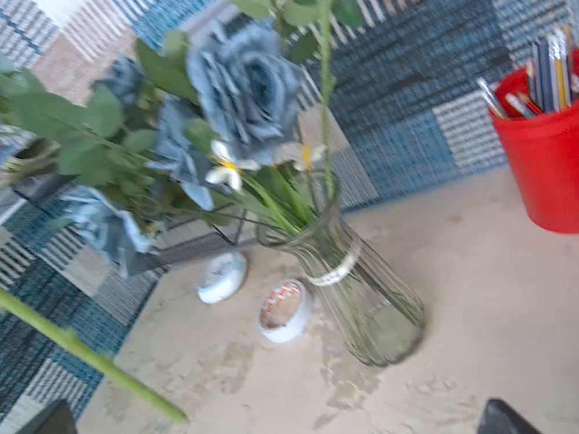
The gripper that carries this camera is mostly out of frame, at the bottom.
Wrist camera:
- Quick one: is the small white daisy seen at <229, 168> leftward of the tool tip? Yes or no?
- Yes.
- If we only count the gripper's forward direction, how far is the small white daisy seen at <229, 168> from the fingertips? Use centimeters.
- 21.4 centimeters or so.
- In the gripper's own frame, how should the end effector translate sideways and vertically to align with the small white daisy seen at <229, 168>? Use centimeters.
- Move the gripper 4.9 centimeters left and 2.0 centimeters down.
